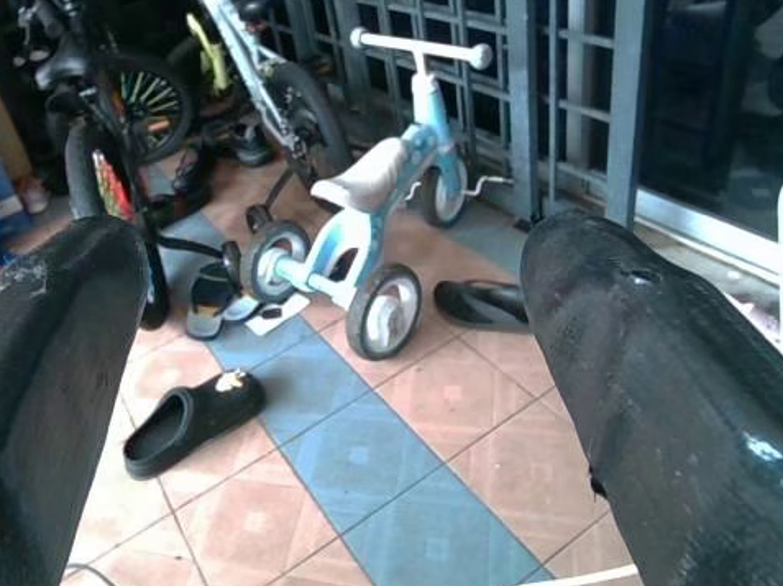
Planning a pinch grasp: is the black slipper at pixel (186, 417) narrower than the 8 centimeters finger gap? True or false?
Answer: false
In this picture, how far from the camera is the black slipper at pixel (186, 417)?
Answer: about 109.4 centimeters
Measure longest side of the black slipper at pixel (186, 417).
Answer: about 25.4 centimeters
